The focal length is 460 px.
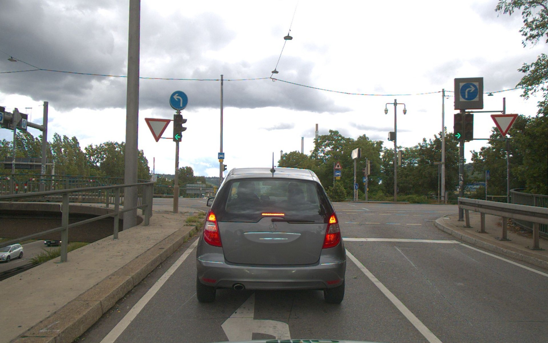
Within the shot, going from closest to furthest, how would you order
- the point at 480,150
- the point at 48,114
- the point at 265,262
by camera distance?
the point at 265,262 → the point at 48,114 → the point at 480,150

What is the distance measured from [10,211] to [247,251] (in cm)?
1521

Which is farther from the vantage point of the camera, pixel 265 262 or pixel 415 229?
pixel 415 229

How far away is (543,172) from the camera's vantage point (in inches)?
605

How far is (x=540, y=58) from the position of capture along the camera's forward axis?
64.1 ft

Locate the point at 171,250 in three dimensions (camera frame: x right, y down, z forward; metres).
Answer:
(-1.89, 1.38, 8.16)

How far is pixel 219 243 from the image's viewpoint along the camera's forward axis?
16.6 ft

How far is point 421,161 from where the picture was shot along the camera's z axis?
5212 cm

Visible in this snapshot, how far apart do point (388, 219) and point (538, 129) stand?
5641 mm

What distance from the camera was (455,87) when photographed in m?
15.3

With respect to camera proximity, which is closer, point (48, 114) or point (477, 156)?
point (48, 114)

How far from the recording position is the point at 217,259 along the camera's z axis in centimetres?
493

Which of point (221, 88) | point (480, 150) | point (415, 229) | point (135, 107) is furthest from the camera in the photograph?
point (480, 150)

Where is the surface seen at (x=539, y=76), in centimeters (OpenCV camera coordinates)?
(1125, -380, 1987)

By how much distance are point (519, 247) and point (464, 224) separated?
15.1 feet

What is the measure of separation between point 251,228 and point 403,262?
13.4 feet

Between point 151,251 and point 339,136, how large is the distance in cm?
6917

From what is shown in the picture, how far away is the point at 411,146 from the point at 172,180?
112ft

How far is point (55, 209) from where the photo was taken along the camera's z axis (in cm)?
1640

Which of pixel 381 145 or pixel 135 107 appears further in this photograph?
pixel 381 145

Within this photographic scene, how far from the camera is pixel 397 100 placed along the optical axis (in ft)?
97.5

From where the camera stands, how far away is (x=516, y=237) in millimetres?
10939

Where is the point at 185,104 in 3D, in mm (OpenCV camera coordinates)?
(-3082, -2043, 15302)
